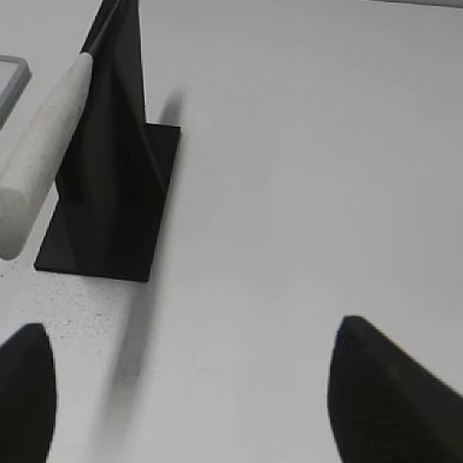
Give the horizontal offset in the image from the fingertips to the handle at <22, 189>.
Left 2.8 inches.

What is the remaining forward travel for the fingers to reach the handle at <22, 189>?
5.4 inches.

